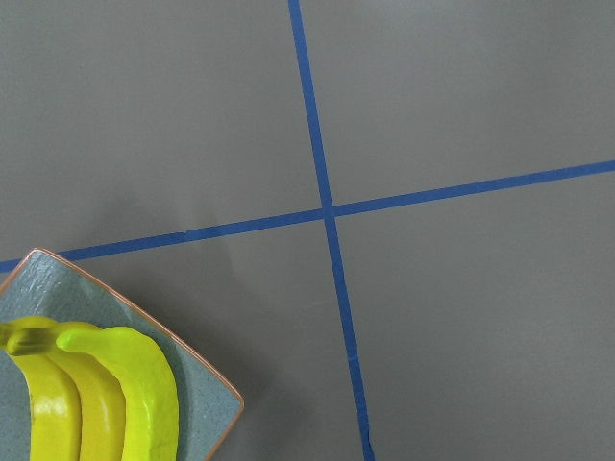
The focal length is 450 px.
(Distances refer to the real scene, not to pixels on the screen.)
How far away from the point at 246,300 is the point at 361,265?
112 mm

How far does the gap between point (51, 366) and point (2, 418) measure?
0.08 metres

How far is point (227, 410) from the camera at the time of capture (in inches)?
13.81

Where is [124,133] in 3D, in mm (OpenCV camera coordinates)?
(-168, -91, 408)

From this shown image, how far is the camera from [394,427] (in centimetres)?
42.0

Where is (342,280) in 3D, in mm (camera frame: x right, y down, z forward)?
(33, 46, 418)

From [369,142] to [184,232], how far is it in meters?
0.19

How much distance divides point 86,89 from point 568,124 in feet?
1.49

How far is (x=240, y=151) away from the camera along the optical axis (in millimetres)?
413

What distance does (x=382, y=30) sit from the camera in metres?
0.42

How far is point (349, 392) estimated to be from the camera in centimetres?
41.8

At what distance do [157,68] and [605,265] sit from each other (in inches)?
18.27

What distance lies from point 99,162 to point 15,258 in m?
0.12

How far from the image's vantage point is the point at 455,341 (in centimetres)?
42.3

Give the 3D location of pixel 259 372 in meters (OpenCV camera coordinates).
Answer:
(-0.044, 0.130, 0.415)

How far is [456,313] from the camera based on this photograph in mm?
423

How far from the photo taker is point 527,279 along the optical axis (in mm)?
426

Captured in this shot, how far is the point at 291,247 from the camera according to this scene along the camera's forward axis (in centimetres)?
41.6
